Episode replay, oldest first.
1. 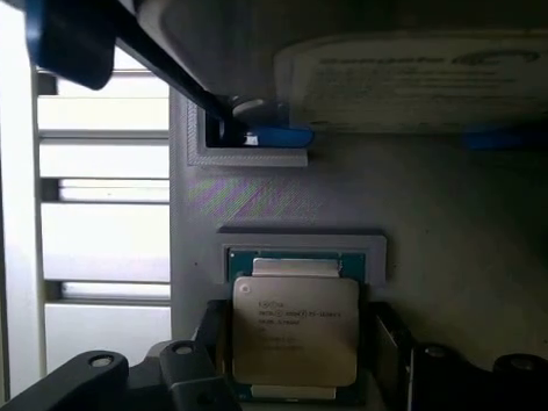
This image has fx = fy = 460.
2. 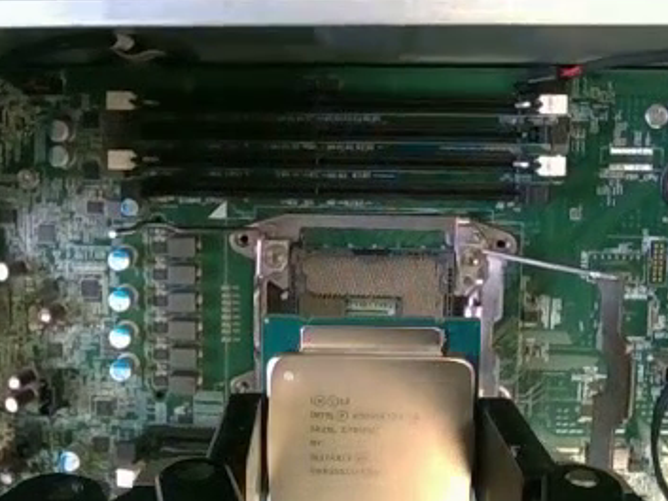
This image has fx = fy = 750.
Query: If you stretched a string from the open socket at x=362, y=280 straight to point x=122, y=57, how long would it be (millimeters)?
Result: Best guess: 116 mm.
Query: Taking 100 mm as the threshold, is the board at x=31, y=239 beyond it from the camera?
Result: yes
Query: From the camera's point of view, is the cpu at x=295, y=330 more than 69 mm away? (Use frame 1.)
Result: yes
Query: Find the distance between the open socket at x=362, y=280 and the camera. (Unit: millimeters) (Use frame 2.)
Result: It's 271 mm away.
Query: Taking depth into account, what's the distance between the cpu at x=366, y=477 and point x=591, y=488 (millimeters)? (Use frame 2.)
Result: Around 49 mm, point to point.
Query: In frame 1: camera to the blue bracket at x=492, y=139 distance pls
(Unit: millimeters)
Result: The camera is 146 mm from the blue bracket at x=492, y=139.
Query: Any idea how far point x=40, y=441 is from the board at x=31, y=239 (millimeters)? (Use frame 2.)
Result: approx 79 mm
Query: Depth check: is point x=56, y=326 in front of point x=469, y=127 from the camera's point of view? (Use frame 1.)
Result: no
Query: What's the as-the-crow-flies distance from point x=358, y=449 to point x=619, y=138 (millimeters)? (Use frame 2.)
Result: Approximately 175 mm.
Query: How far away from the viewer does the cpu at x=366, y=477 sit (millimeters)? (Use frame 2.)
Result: About 143 mm.
